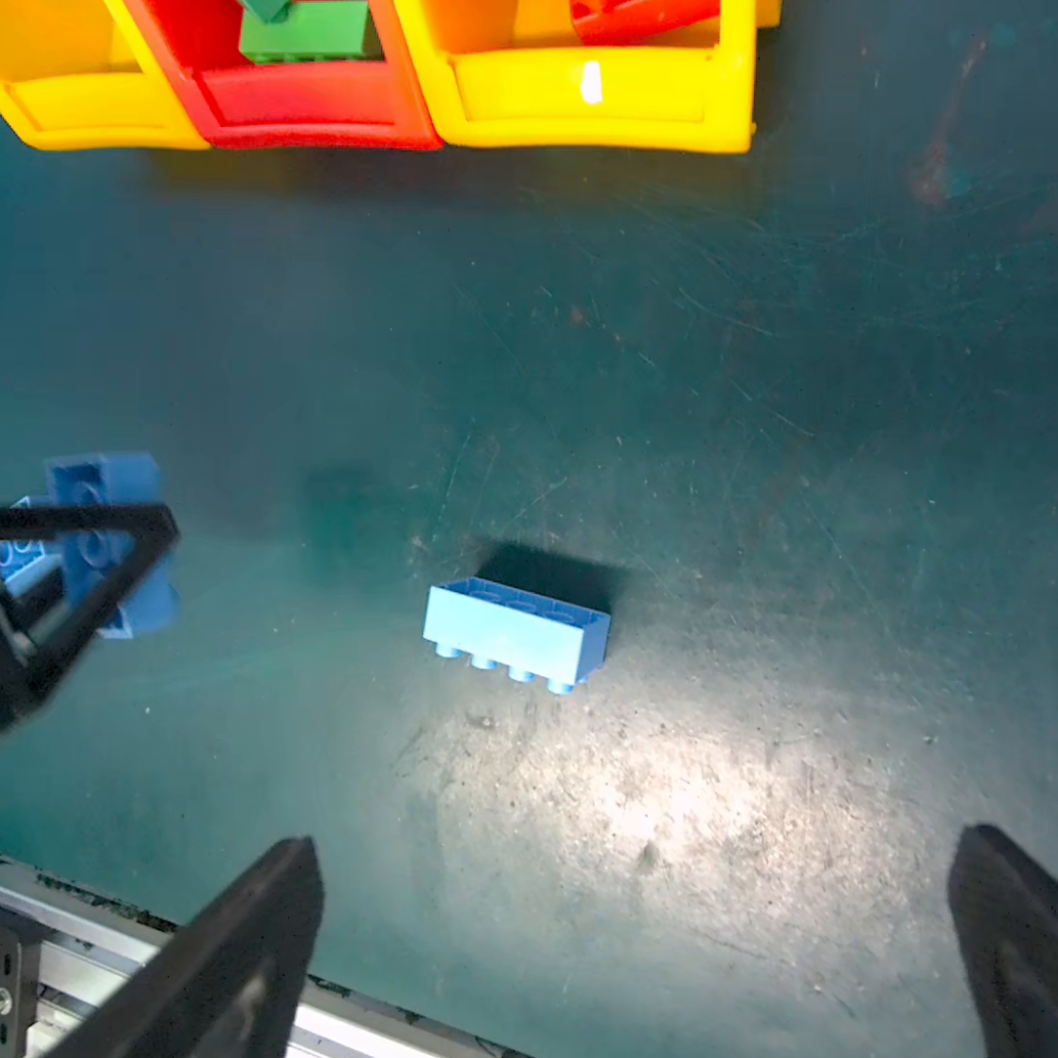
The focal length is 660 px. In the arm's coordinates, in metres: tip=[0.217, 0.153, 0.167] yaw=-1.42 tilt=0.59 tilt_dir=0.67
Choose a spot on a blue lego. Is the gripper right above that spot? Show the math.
Blue lego: pixel (500, 624)
Going straight down, the gripper lands at: (736, 666)
Offset right in the image: about -0.079 m
Offset up in the image: about 0.016 m
Image right, in the arm's axes = (cos(yaw), sin(yaw)) = (cos(-1.42), sin(-1.42)) = (0.150, -0.989)
Image up, in the arm's axes = (-sin(yaw), cos(yaw)) = (0.989, 0.150)
Move = offset right * image right + offset up * image up = -0.079 * (0.150, -0.989) + 0.016 * (0.989, 0.150) = (0.004, 0.081) m
Goal = tip + move = (0.217, 0.153) + (0.004, 0.081) = (0.221, 0.234) m
Distance to move = sqrt(0.004^2 + 0.081^2) = 0.081 m
Lined up (within 0.02 m)? 0.081 >= 0.02, so no
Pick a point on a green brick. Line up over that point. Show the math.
Green brick: pixel (324, 30)
Going straight down, the gripper lands at: (736, 666)
Offset right in the image: about -0.155 m
Offset up in the image: about 0.236 m
Image right, in the arm's axes = (cos(yaw), sin(yaw)) = (cos(-1.42), sin(-1.42)) = (0.150, -0.989)
Image up, in the arm's axes = (-sin(yaw), cos(yaw)) = (0.989, 0.150)
Move = offset right * image right + offset up * image up = -0.155 * (0.150, -0.989) + 0.236 * (0.989, 0.150) = (0.210, 0.189) m
Goal = tip + move = (0.217, 0.153) + (0.210, 0.189) = (0.427, 0.342) m
Distance to move = sqrt(0.210^2 + 0.189^2) = 0.283 m
Lined up already (within 0.02 m)? 0.283 >= 0.02, so no
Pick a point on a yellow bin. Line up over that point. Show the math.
Yellow bin: pixel (513, 83)
Going straight down, the gripper lands at: (736, 666)
Offset right in the image: about -0.068 m
Offset up in the image: about 0.192 m
Image right, in the arm's axes = (cos(yaw), sin(yaw)) = (cos(-1.42), sin(-1.42)) = (0.150, -0.989)
Image up, in the arm's axes = (-sin(yaw), cos(yaw)) = (0.989, 0.150)
Move = offset right * image right + offset up * image up = -0.068 * (0.150, -0.989) + 0.192 * (0.989, 0.150) = (0.180, 0.096) m
Goal = tip + move = (0.217, 0.153) + (0.180, 0.096) = (0.397, 0.249) m
Distance to move = sqrt(0.180^2 + 0.096^2) = 0.204 m
Lined up already (within 0.02 m)? 0.204 >= 0.02, so no
